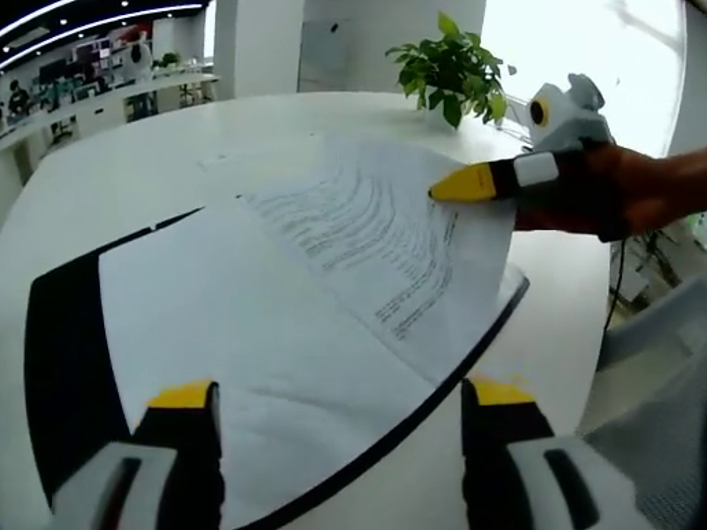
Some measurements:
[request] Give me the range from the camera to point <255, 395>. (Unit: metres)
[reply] Approximately 0.161 m.
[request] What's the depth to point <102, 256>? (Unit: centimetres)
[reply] 22.5 cm or so.
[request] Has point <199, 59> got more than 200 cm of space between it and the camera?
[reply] Yes
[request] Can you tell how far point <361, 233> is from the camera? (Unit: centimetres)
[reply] Looks like 29.7 cm.
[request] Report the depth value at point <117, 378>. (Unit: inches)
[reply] Looks like 5.7 in.
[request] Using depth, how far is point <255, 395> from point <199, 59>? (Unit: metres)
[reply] Best guess: 7.267 m.
